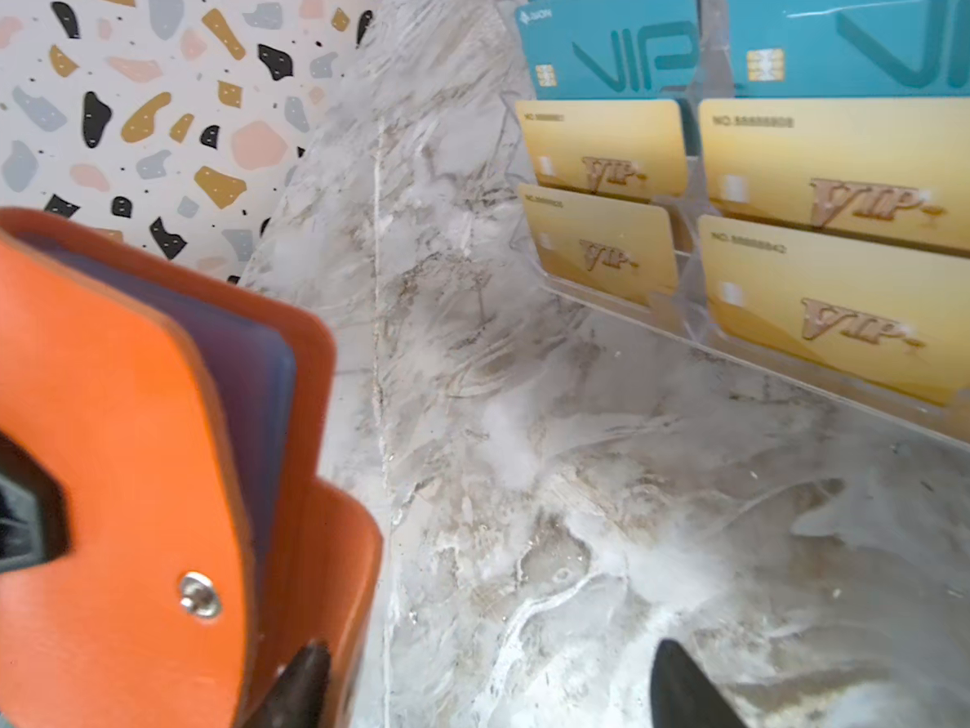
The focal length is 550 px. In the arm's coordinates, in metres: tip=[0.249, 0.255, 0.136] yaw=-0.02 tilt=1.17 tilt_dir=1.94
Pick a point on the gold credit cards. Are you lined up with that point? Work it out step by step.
Gold credit cards: at (878, 168)
Going straight down, the gripper lands at: (738, 693)
Offset right in the image ≈ 0.084 m
Offset up in the image ≈ 0.106 m
Image right, in the arm's axes = (cos(yaw), sin(yaw)) = (cos(-0.02), sin(-0.02)) = (1.000, -0.020)
Image up, in the arm's axes = (-sin(yaw), cos(yaw)) = (0.020, 1.000)
Move = offset right × image right + offset up × image up = 0.084 × (1.000, -0.020) + 0.106 × (0.020, 1.000) = (0.086, 0.104) m
New position = tip + move = (0.249, 0.255) + (0.086, 0.104) = (0.335, 0.359) m
Distance to move = √(0.086² + 0.104²) = 0.135 m
Lined up (within 0.02 m)? 0.135 ≥ 0.02, so no
